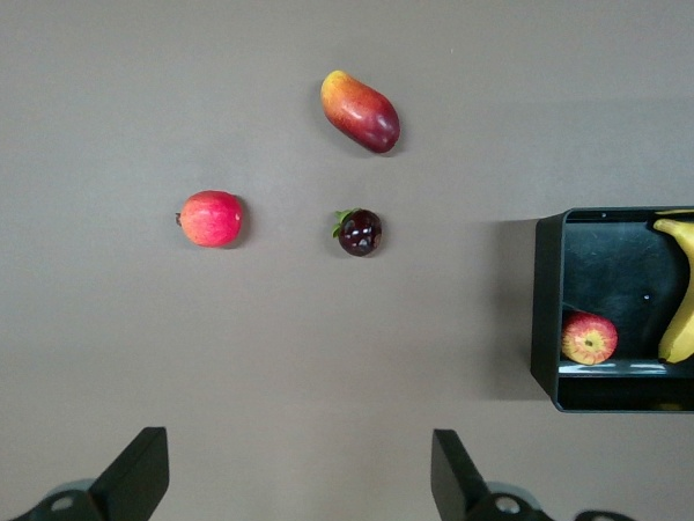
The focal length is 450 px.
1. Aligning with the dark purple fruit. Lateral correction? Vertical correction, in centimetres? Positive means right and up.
[5, 9]
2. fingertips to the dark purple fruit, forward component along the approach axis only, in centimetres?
42
